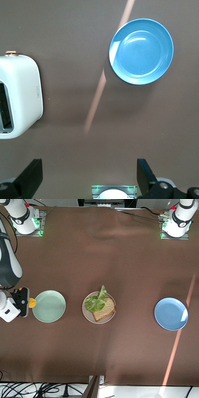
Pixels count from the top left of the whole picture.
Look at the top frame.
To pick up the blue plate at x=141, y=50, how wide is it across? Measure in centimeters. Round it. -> roughly 20 cm
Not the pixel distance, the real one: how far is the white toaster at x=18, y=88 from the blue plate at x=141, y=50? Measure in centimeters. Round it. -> I'd say 38 cm.
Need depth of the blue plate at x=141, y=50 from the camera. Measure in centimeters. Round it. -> I'd say 51 cm.
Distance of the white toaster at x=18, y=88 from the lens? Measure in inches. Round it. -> Approximately 16 in.
